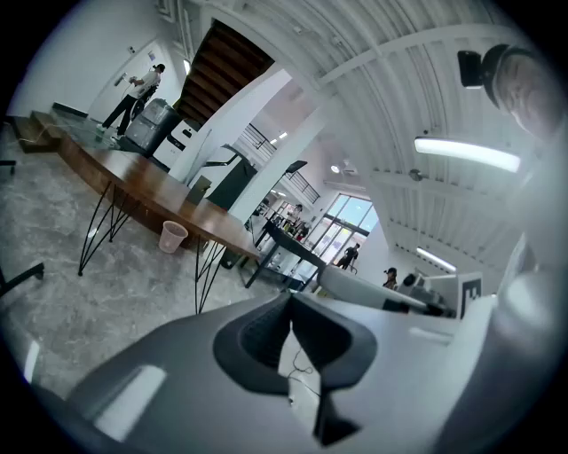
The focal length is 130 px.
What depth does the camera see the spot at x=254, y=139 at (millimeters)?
Somewhere near 6107 millimeters.
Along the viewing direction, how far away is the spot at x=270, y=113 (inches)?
I'd estimate 216.4 inches.
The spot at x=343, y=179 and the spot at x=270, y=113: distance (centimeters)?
Approximately 540.4 centimeters.
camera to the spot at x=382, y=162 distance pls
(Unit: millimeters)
That's 2020 millimeters.
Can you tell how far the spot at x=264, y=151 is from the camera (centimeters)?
657.3 centimeters or so.
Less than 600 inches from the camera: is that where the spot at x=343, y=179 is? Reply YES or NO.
YES
